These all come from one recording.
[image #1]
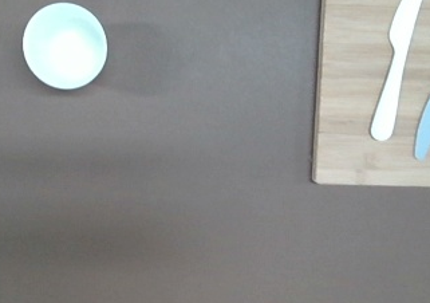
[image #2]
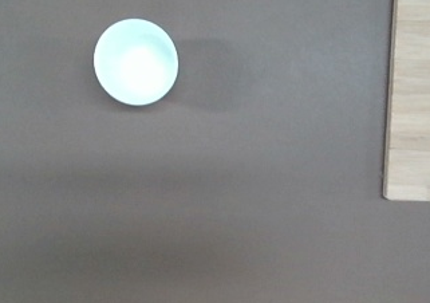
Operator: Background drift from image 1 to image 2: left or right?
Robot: Right.
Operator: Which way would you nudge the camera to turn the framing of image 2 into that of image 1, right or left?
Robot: Right.
